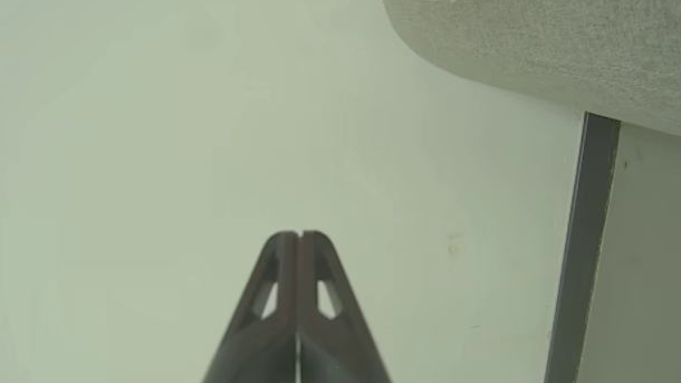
[request] What distance is the surface at (x=345, y=211) from the camera at? Tell me briefly.
[reply] From the lens, the surface at (x=345, y=211) is about 66.5 centimetres away.
[request] What distance is the surface at (x=485, y=106) from the camera at? Tell me briefly.
[reply] From the lens, the surface at (x=485, y=106) is about 65.2 centimetres away.
[request] What distance is the surface at (x=224, y=65) from the camera at? Tell me briefly.
[reply] From the lens, the surface at (x=224, y=65) is about 58.7 centimetres away.
[request] What distance is the surface at (x=335, y=38) from the camera at? Tell me briefly.
[reply] From the lens, the surface at (x=335, y=38) is about 59.7 centimetres away.
[request] What distance is the surface at (x=554, y=343) from the camera at? Tell me briefly.
[reply] From the lens, the surface at (x=554, y=343) is about 78.6 centimetres away.
